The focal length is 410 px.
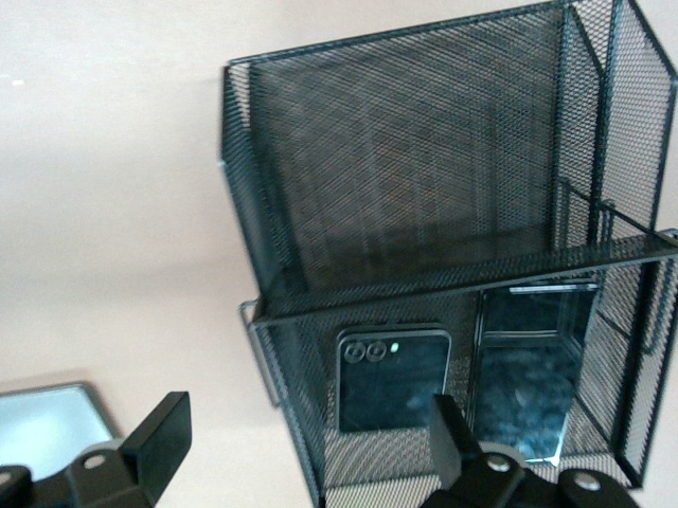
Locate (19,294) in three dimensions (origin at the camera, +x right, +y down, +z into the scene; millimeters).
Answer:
(-314, 38, 395)

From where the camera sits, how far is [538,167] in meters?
0.35

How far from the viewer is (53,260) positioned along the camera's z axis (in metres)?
0.38

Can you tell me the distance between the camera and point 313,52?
30.3 centimetres

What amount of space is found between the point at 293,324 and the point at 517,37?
0.881 feet

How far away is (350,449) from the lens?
1.198 feet

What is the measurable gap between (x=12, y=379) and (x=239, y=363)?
0.25m

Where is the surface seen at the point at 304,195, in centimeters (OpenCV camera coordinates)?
(-3.2, -5.3, 35.6)

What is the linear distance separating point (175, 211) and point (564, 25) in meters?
0.34

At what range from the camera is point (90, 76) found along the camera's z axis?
12.41 inches

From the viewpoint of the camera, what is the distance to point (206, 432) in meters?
0.48

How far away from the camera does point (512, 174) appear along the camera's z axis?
0.35m

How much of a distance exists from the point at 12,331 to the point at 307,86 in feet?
1.26

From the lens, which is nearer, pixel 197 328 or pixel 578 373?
pixel 578 373

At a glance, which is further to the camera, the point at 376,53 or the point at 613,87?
the point at 376,53

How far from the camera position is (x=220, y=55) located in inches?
12.23

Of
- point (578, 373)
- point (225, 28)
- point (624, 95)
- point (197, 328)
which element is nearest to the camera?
point (624, 95)

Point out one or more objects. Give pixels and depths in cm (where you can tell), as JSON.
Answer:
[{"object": "black mesh basket", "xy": [424, 138]}, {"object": "long black slab", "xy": [533, 365], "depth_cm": 26.8}, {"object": "square black flip phone", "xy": [395, 376], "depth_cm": 26.6}]
